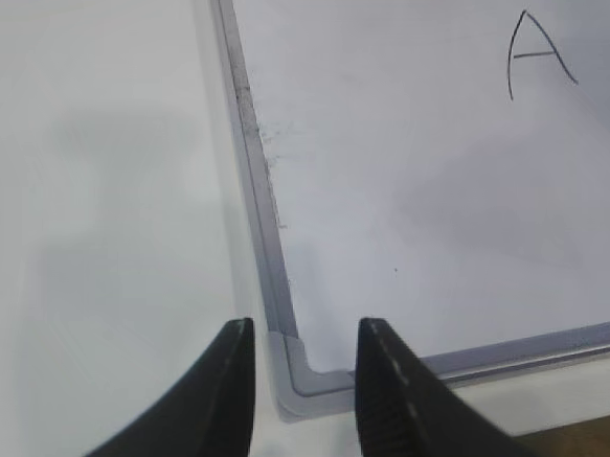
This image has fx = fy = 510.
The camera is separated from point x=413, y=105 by 37.8cm.
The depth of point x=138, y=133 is 37.2cm.
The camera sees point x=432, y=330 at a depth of 30.1cm.
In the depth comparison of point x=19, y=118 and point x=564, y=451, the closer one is point x=564, y=451.
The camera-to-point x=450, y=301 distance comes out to 31.0cm.
